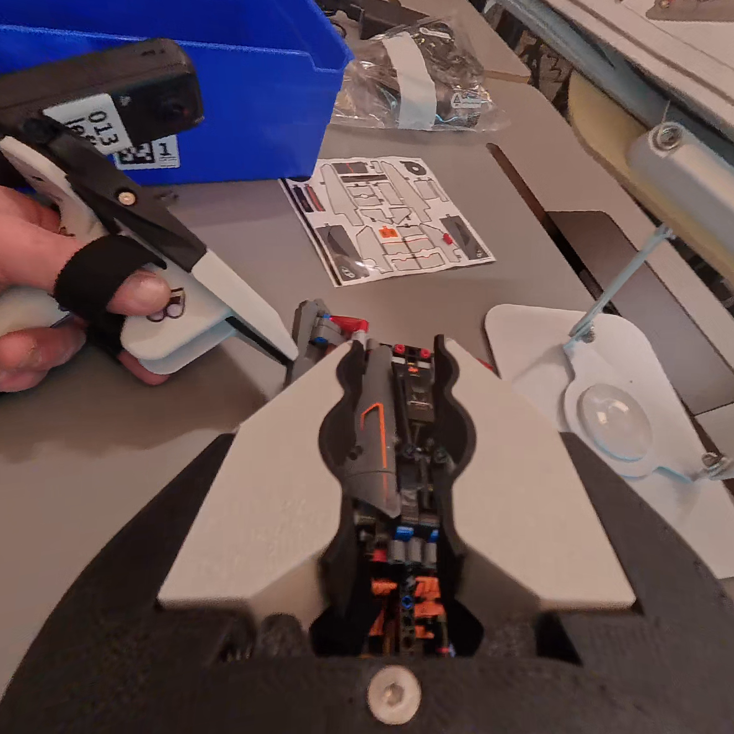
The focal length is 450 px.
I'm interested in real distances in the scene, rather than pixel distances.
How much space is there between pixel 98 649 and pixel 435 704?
0.141ft

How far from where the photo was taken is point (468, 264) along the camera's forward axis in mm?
393

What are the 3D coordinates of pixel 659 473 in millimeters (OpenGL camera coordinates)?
(218, -78, -310)

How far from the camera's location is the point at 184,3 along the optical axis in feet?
1.414

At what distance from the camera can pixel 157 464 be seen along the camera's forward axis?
0.789 feet

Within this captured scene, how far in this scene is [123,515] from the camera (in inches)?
8.79

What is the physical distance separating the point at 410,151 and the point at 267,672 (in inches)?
19.54

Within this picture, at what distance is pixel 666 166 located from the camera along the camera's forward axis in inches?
7.59

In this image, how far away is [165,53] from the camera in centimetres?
24.8

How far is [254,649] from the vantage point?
64mm

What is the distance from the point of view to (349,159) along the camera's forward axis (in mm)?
435

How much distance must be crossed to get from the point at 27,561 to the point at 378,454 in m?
0.161

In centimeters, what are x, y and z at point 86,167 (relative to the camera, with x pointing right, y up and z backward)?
(-11.7, 8.4, -20.4)

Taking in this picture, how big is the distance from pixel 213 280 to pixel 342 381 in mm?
132

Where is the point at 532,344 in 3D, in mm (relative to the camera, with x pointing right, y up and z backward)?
(137, 18, -354)

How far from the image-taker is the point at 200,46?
0.918ft
